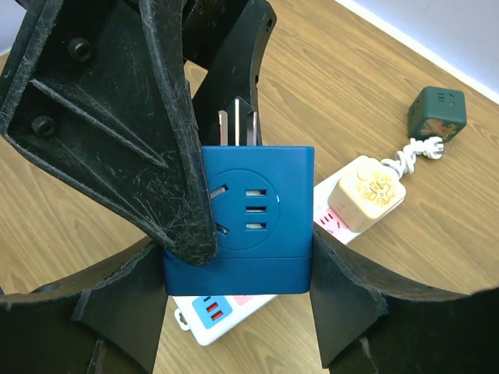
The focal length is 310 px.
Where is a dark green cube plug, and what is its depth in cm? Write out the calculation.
Position in the image: (437, 112)
Opposite edges: (436, 136), (439, 88)
Size in pixels = √((439 - 436)² + (136 - 88)²) = 48 px
True size ≈ 6.5 cm
Distance from the camera = focal length × true size / size in pixels = 310 × 6.5 / 48 = 42.0 cm
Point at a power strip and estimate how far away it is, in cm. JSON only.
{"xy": [207, 315], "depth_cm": 32.9}
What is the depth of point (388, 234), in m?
0.396
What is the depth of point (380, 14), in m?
0.562
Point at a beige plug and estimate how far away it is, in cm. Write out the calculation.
Position in the image: (369, 191)
Opposite edges: (350, 172), (383, 216)
Size in pixels = √((383 - 350)² + (216 - 172)²) = 55 px
True size ≈ 5.6 cm
Distance from the camera = focal length × true size / size in pixels = 310 × 5.6 / 55 = 31.6 cm
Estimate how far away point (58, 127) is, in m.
0.108
